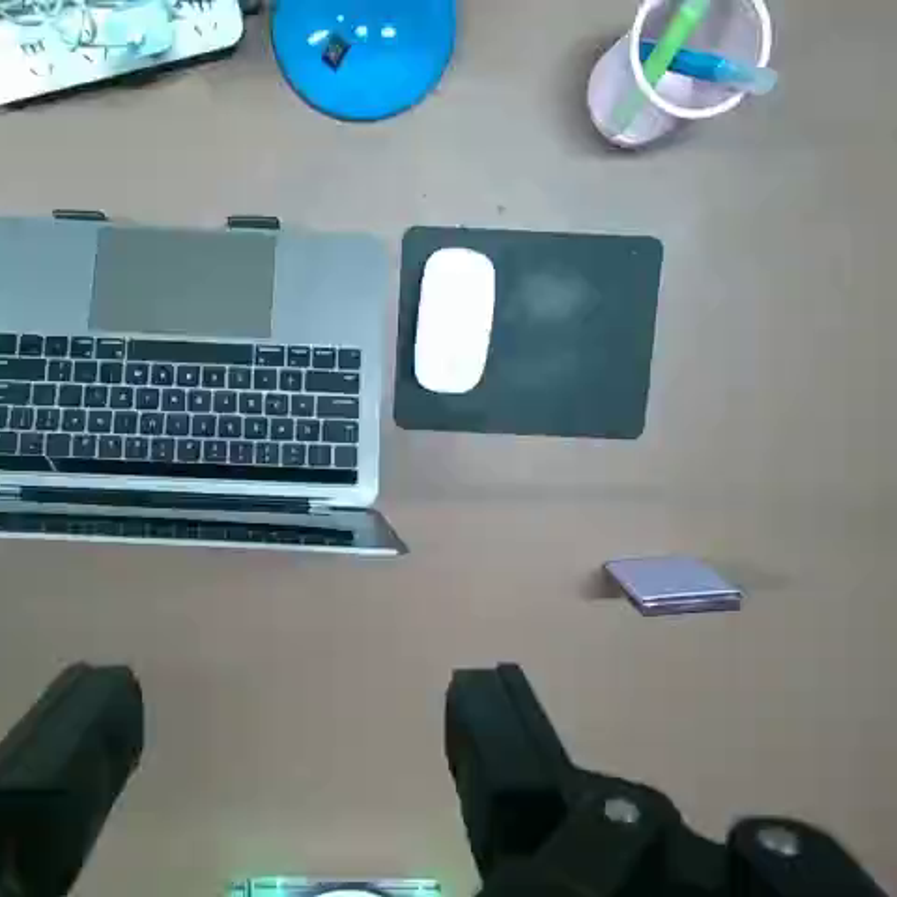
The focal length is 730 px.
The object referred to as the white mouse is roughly 11.3 centimeters long.
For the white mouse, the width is 6.0 centimeters.
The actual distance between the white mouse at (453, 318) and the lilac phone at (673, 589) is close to 26.8 centimeters.
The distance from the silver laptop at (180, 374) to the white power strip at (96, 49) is 24.1 centimeters.
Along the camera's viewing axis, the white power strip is 51.7 centimeters out.
